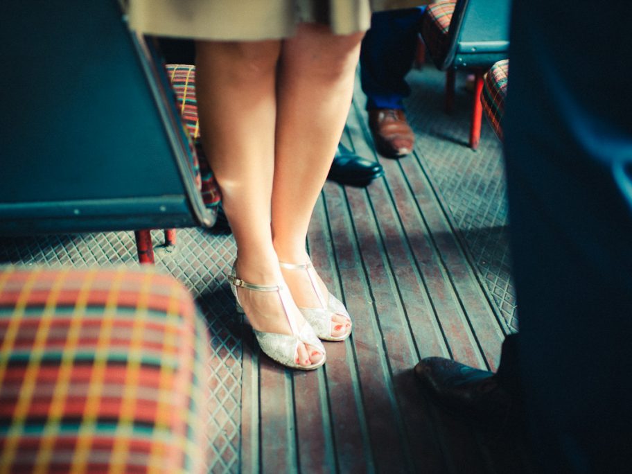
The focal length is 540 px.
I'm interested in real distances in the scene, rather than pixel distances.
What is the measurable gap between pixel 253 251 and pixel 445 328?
48 centimetres

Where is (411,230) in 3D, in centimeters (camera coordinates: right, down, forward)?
(27, -2, 152)

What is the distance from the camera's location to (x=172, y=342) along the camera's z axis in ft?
1.61

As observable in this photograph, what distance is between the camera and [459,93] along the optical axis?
2.30 m

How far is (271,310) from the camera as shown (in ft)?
3.54

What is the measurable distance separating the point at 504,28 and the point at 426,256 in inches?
26.3

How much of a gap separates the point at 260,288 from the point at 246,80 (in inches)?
17.0

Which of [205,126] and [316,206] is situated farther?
[316,206]

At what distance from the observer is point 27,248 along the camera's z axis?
139 centimetres

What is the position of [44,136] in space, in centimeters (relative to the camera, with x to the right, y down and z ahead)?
(-39, -14, 76)

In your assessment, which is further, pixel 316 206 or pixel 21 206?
pixel 316 206

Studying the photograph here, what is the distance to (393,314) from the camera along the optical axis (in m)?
1.24

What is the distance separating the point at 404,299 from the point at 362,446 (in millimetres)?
419

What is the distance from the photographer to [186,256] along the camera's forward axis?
4.56ft

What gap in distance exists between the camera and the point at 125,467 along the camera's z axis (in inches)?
15.8

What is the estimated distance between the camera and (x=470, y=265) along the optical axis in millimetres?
1394

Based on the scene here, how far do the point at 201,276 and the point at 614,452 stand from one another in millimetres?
949

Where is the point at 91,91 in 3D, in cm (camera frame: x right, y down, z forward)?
(-30, -20, 72)

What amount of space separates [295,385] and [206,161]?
1.56 feet

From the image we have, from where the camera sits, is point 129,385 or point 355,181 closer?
point 129,385

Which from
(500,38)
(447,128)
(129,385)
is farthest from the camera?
(447,128)

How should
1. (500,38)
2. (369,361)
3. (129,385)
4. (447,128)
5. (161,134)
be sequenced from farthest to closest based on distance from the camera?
(447,128) → (500,38) → (369,361) → (161,134) → (129,385)

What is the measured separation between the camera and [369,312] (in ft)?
4.09
